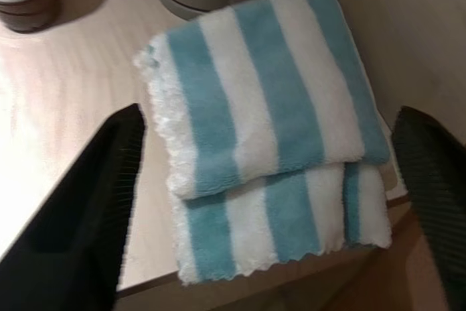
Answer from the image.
check: width of the cloth < 5 inches?
Answer: No
Guess how far the cloth is from the lens.
Answer: Roughly 11.7 inches from the viewpoint.
